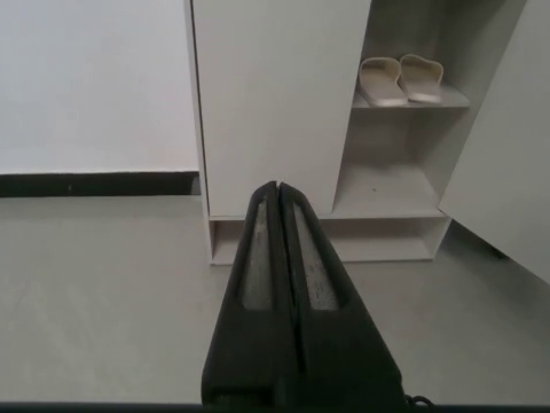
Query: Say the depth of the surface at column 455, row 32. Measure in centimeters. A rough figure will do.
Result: That's 88 cm.
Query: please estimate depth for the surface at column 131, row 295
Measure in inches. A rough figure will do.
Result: It's roughly 34 in from the lens.
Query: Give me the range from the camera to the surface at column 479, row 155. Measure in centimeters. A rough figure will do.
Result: Roughly 79 cm.
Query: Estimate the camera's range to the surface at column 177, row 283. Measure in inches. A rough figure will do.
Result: 35 in.
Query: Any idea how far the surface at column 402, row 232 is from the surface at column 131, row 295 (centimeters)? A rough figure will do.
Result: 73 cm
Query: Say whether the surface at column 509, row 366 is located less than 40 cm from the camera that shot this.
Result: no
